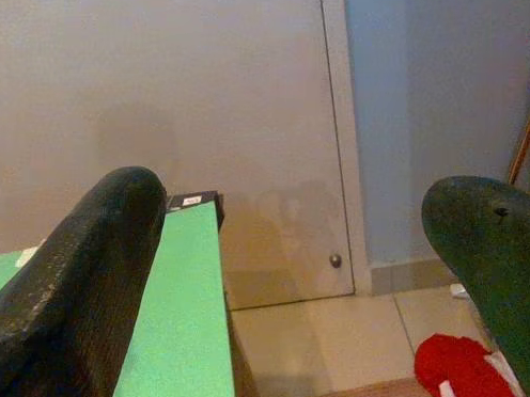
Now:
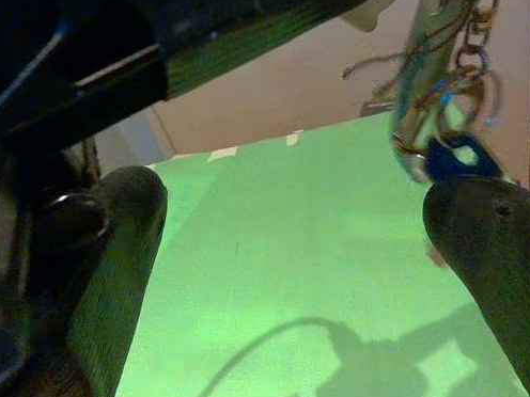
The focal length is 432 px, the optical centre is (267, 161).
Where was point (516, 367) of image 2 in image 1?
out of view
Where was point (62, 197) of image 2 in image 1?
moved
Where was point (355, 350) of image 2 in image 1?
out of view
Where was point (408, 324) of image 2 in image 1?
out of view
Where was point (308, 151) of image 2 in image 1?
hidden
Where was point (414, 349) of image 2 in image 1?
out of view
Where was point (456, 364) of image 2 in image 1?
out of view
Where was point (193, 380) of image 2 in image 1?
out of view
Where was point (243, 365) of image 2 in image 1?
out of view
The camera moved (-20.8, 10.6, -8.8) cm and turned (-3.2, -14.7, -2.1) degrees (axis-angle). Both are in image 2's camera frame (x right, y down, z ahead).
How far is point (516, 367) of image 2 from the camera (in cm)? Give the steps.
Match in image 1: out of view, so can't triangulate
Estimated depth ≈ 7.4 cm
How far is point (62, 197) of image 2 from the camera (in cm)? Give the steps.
Match in image 1: it moved, so can't triangulate
Estimated depth ≈ 5.9 cm
